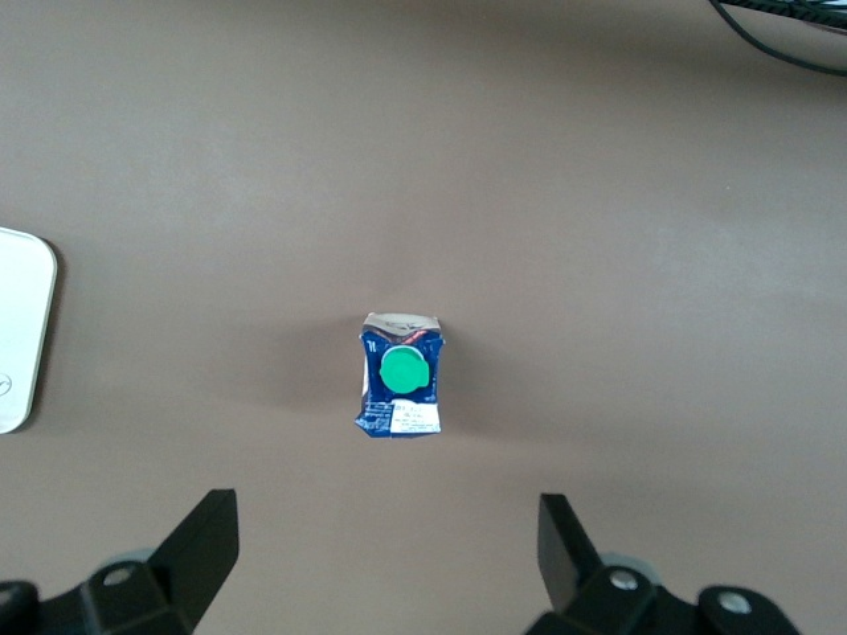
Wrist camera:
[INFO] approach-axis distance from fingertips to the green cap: 198 mm.
